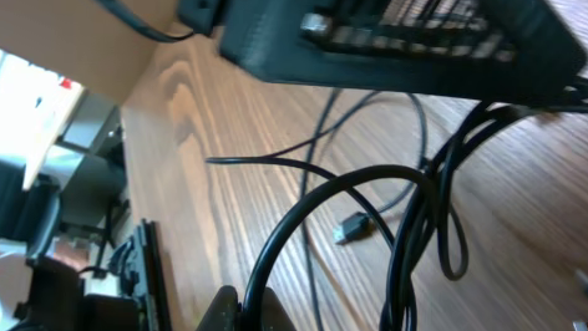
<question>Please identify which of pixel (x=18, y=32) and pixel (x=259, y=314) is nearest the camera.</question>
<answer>Pixel (x=259, y=314)</answer>
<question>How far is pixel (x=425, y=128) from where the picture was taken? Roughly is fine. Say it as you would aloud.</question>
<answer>Twenty-nine centimetres</answer>
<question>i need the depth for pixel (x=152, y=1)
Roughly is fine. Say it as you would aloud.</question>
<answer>Seventy-one centimetres</answer>
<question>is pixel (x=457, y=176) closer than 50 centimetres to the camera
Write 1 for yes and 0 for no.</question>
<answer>1</answer>
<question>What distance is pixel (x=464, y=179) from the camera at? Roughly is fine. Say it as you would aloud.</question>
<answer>Twenty-six centimetres</answer>
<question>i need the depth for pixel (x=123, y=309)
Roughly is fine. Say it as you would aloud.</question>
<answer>Forty-one centimetres</answer>
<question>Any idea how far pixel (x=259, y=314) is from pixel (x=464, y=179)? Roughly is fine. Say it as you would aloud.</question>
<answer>Twenty-one centimetres</answer>
